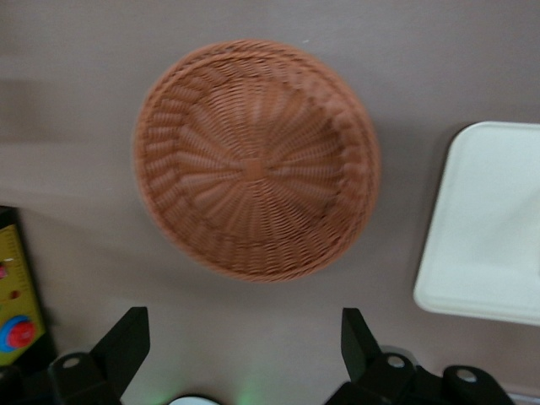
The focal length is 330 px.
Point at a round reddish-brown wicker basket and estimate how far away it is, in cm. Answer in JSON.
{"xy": [257, 162], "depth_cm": 42.3}
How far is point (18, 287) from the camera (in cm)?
54.3
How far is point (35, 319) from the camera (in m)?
0.583
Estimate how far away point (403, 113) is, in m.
0.380
